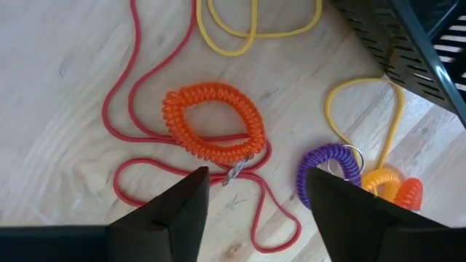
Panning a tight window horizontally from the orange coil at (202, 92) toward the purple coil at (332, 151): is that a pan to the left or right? right
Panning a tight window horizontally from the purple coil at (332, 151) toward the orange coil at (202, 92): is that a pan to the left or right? left
